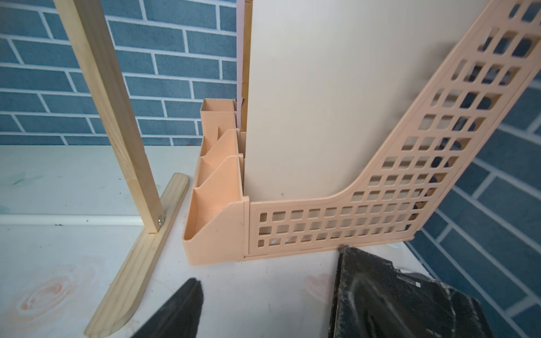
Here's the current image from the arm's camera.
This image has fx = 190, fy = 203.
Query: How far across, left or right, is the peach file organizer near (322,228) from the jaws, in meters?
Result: right: 0.059 meters
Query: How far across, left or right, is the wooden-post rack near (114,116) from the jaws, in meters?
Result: left: 0.142 meters
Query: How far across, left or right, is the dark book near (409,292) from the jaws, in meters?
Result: right: 0.147 meters
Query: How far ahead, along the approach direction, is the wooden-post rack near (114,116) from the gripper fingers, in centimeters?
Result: 10.8 centimeters
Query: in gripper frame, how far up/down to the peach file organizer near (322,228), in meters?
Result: down: 0.073 meters
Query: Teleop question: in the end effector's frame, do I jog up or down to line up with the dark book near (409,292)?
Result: down
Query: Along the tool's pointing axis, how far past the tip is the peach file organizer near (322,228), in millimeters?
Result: 123 millimeters
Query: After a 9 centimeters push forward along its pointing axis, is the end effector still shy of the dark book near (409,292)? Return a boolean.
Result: false
